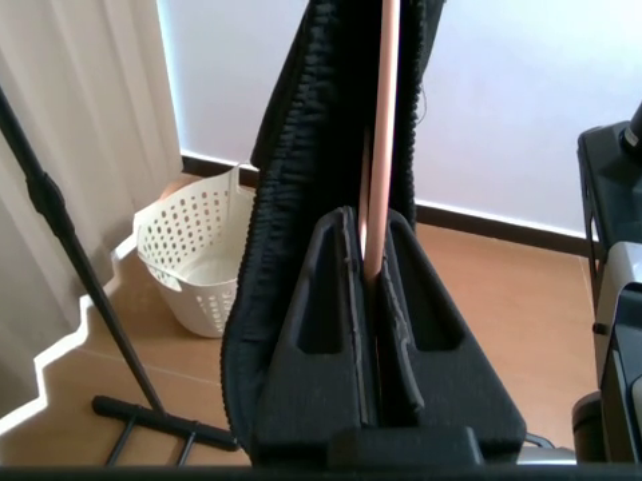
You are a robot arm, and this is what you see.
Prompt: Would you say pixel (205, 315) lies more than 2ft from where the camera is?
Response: Yes.

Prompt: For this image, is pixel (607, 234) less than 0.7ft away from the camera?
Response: No.

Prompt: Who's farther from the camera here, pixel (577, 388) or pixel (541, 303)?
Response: pixel (541, 303)

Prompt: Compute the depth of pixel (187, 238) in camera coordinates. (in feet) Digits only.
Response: 4.6

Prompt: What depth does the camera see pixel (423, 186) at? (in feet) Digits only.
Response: 5.3

